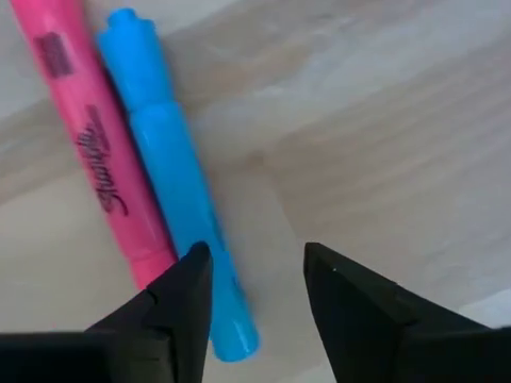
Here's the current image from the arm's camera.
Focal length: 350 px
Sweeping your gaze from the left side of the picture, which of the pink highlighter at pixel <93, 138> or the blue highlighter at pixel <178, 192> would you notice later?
the blue highlighter
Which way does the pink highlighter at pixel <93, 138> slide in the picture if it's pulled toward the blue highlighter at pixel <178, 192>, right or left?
right
